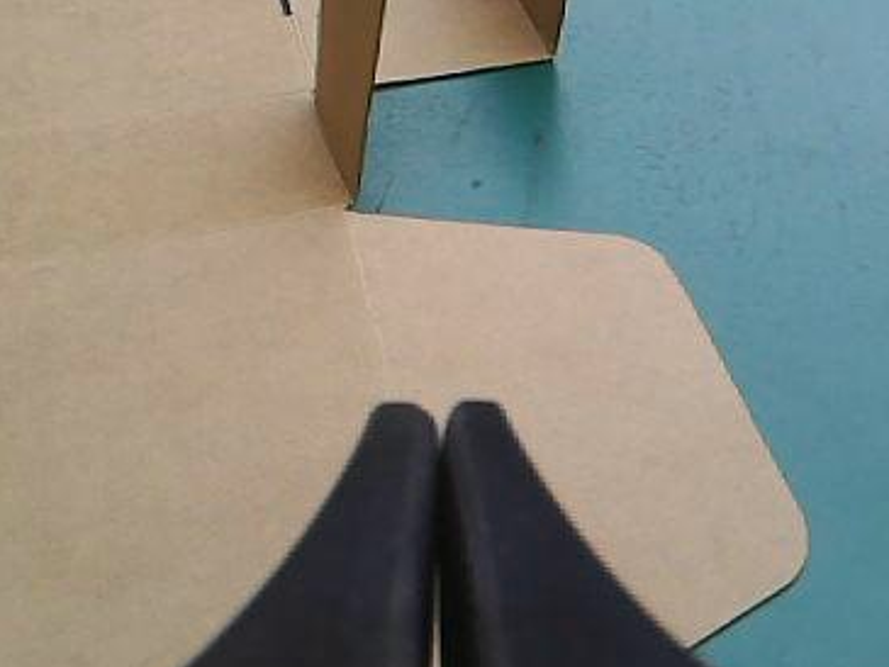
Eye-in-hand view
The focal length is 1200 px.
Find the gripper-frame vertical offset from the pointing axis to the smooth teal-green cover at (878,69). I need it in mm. Go 63 mm down.
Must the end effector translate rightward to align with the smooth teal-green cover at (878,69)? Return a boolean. true
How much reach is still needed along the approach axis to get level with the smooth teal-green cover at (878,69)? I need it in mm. Looks like 378 mm.
